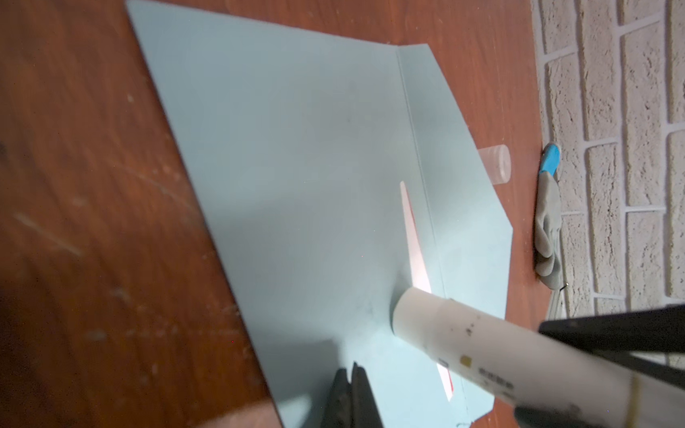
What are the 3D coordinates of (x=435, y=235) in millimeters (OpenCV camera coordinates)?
(54, 12, 155)

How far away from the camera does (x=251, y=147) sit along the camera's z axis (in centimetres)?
8.0

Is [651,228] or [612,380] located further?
[651,228]

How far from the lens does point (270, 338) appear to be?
8.0cm

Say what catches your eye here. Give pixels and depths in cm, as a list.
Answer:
- envelope (306, 162): 9.3 cm
- white glue stick (453, 333): 10.0 cm

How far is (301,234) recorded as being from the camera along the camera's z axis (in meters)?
0.09

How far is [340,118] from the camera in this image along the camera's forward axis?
4.18 inches

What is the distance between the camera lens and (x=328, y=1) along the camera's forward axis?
0.11m

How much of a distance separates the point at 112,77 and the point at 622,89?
62.9cm

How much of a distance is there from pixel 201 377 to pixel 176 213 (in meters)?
0.04

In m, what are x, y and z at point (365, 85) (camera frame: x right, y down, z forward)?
(0.010, -0.051, 0.119)

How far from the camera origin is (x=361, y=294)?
108 mm

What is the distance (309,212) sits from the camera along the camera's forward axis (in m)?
0.09

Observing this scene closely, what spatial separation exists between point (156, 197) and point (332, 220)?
53mm

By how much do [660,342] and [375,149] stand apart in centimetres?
10.3

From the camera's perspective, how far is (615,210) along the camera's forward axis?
0.46m

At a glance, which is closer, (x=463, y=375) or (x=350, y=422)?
(x=350, y=422)
